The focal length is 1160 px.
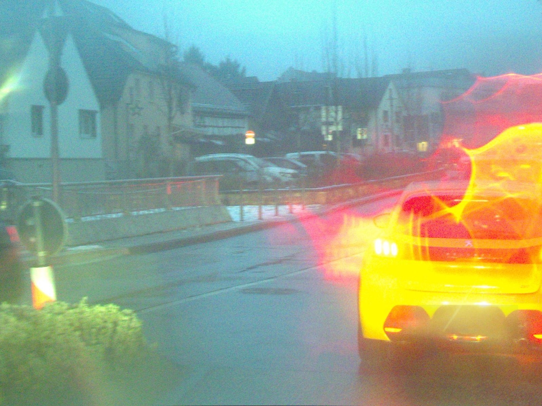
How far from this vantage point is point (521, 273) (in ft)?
27.0

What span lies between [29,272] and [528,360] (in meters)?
3.61

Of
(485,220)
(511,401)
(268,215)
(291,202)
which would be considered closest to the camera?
(511,401)

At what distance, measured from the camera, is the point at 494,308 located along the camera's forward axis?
8.24 meters

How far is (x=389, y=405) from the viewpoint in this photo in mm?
7842

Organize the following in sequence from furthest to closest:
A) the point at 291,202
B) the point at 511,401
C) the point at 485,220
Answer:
the point at 291,202 → the point at 485,220 → the point at 511,401

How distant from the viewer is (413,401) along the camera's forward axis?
7.85 metres

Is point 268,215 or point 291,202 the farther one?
point 291,202

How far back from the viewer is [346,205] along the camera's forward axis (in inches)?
1361

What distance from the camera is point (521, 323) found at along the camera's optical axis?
8.19 meters

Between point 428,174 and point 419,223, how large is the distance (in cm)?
36

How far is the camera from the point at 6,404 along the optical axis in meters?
7.84

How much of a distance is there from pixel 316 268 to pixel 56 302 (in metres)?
8.51

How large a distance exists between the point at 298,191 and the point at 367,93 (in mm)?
14229

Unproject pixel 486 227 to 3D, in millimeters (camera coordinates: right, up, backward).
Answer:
(1544, -174, -8349)

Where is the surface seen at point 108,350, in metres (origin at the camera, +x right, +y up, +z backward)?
(-1.13, -1.02, -8.04)

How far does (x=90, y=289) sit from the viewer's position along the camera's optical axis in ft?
27.6

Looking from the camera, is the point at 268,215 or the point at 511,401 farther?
the point at 268,215

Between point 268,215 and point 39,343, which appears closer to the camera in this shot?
point 39,343

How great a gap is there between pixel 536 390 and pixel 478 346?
495 millimetres

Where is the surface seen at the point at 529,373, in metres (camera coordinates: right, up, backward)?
(1.83, -1.20, -8.25)

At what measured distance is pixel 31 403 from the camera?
788 centimetres

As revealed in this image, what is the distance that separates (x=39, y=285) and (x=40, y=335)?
1.18 ft
